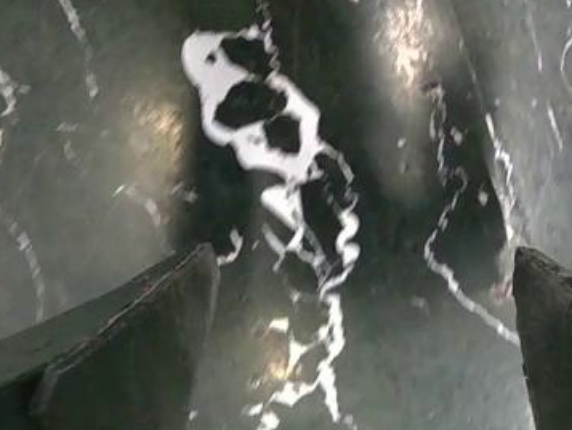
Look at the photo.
Depth ordering question: the spot at (423, 175) in front of the spot at (37, 387) relative to the camera? Yes or no?
no

What's the z-distance of the spot at (111, 215) from the camera? Give it in inches. Leave out the unit.
6.3

Distance between the spot at (438, 313) and the spot at (423, 175) please
Give it in inches. Leave out the unit.
1.5

Is the spot at (303, 231) at less than 10 inches from the camera? Yes or no?
yes

